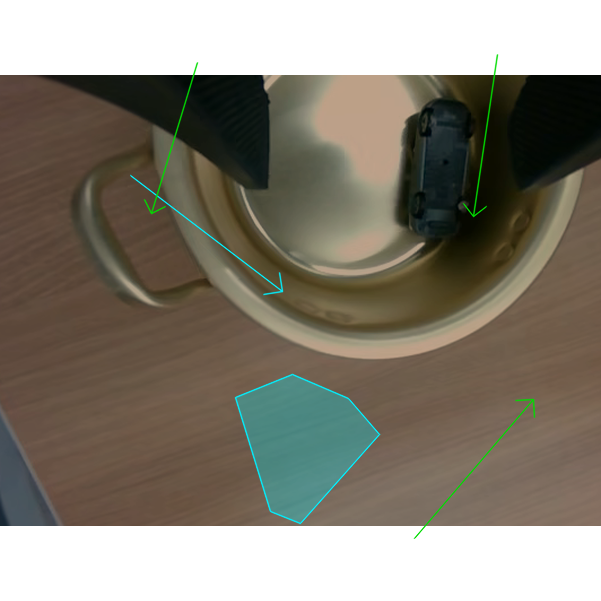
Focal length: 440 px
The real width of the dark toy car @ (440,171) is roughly 0.028 metres.
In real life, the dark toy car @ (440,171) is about 0.066 metres long.
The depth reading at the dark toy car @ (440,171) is 0.216 metres.
